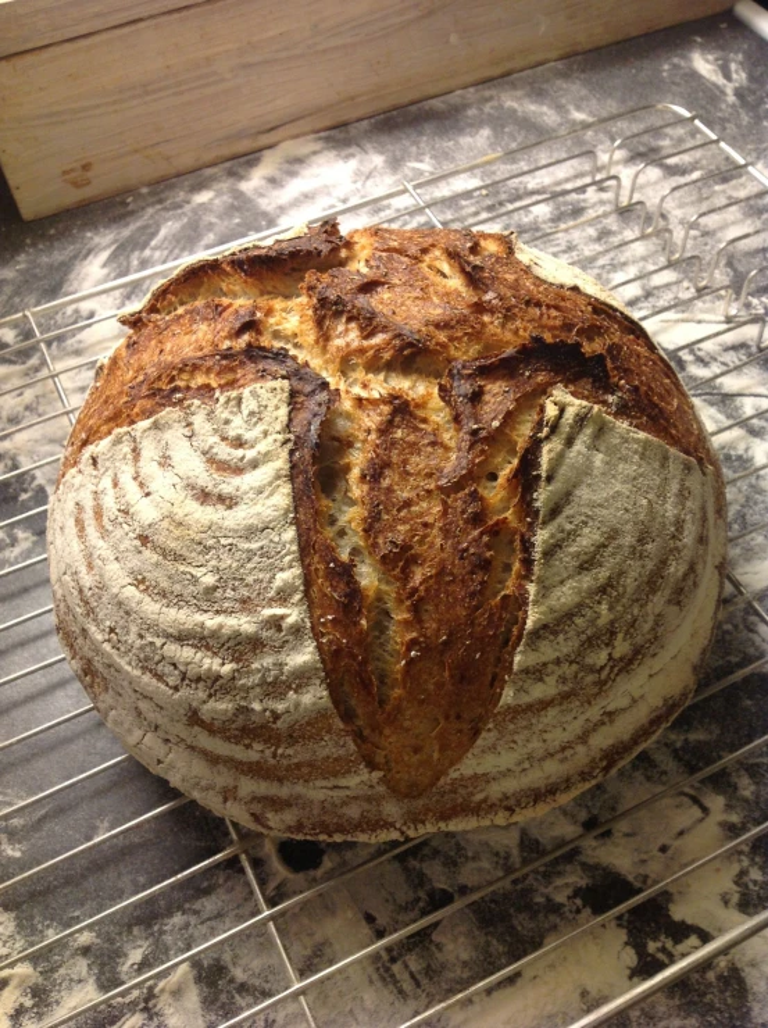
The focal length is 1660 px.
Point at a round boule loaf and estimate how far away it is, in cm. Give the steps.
Pixel: (388, 534)
Opposite edges: (49, 539), (721, 528)
Span in pixels = √((721 - 49)² + (539 - 528)²) = 672 px
True span ≈ 22.5 cm
Depth = focal length × true span / span in pixels = 1660 × 22.5 / 672 = 55.6 cm
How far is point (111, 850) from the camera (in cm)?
62.1
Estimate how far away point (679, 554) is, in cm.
57.0
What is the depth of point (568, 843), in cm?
59.9
